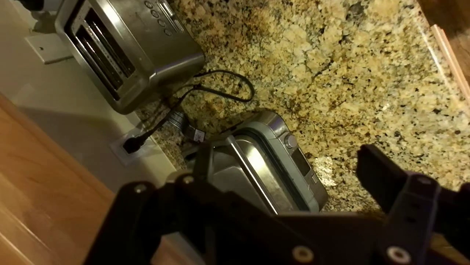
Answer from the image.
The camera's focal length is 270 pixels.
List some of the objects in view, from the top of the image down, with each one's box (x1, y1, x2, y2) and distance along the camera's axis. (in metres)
1. silver toaster: [55, 0, 205, 114], 0.533 m
2. black power cord: [123, 70, 256, 154], 0.677 m
3. silver toaster: [183, 111, 328, 214], 0.598 m
4. white wall outlet: [109, 128, 156, 166], 0.678 m

